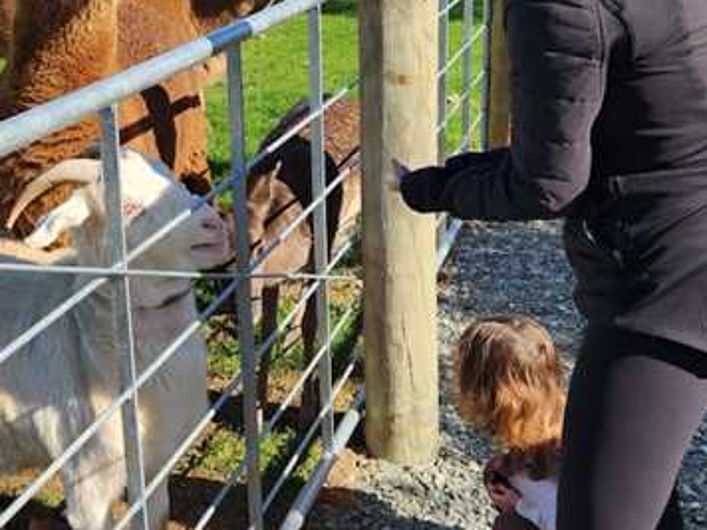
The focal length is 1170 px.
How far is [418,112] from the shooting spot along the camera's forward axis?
3.80m

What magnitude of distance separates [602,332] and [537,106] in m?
0.48

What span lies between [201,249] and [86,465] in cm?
65

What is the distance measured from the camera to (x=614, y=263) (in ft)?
7.12

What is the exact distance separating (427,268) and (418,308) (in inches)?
5.6

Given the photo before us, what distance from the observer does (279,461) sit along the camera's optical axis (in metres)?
4.35

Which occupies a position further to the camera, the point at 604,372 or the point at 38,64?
the point at 38,64

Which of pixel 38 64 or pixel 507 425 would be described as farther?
pixel 38 64

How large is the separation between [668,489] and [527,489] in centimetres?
88

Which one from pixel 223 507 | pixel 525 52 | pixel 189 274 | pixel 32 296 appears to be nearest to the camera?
pixel 525 52

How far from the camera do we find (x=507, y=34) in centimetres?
198

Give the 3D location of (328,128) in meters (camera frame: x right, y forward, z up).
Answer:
(-0.12, 5.40, 0.63)

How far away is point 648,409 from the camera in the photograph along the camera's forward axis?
219 centimetres

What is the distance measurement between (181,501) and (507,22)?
258 cm

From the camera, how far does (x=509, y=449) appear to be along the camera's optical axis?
3233 mm

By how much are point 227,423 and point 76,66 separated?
5.07ft

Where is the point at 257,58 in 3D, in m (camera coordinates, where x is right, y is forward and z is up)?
(-0.92, 11.12, 1.97)

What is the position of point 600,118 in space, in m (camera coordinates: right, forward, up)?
(0.42, 2.08, 0.25)

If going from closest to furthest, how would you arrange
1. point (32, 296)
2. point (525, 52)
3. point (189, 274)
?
point (525, 52)
point (189, 274)
point (32, 296)

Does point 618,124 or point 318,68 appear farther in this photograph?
point 318,68

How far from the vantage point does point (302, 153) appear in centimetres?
489

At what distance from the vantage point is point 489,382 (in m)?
3.10

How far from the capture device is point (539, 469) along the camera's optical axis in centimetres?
318
